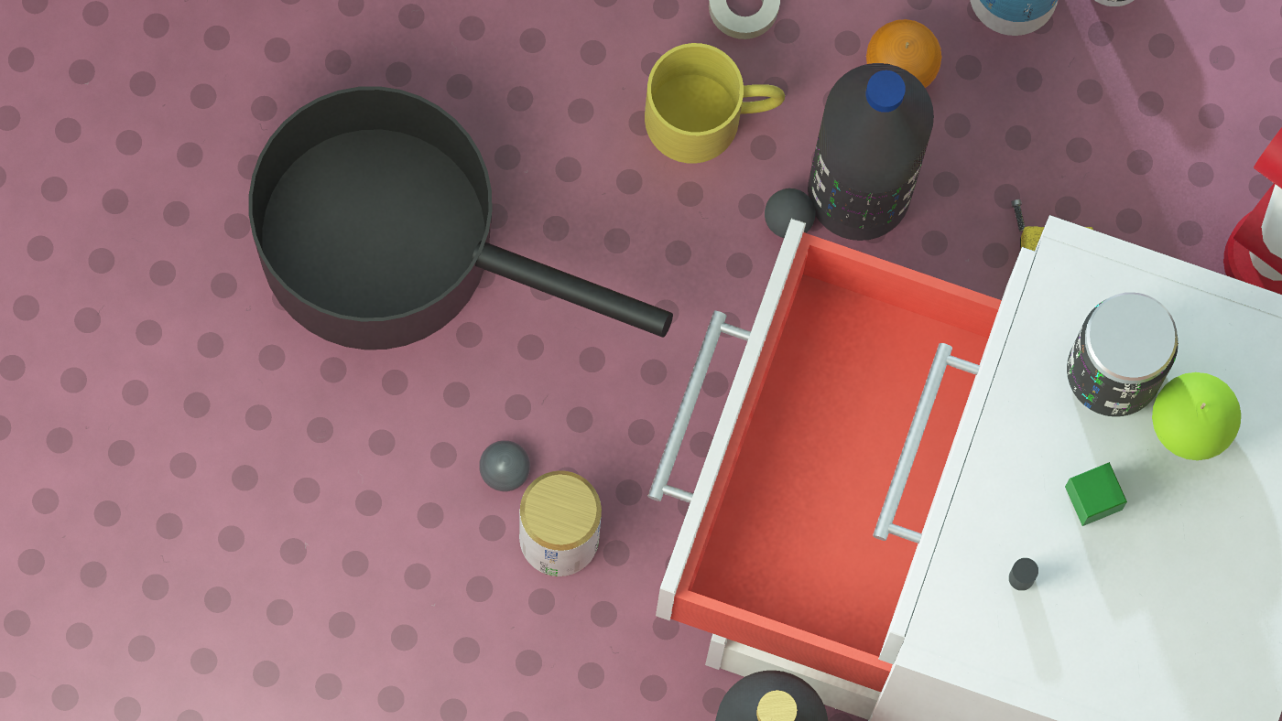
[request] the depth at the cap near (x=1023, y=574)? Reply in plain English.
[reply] As far as I can tell, the cap near (x=1023, y=574) is 377 centimeters from the camera.
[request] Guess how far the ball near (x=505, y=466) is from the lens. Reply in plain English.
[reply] From where the picture was taken, the ball near (x=505, y=466) is about 422 centimeters away.
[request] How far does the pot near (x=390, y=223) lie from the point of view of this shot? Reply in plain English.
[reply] The range from the camera to the pot near (x=390, y=223) is 430 centimeters.
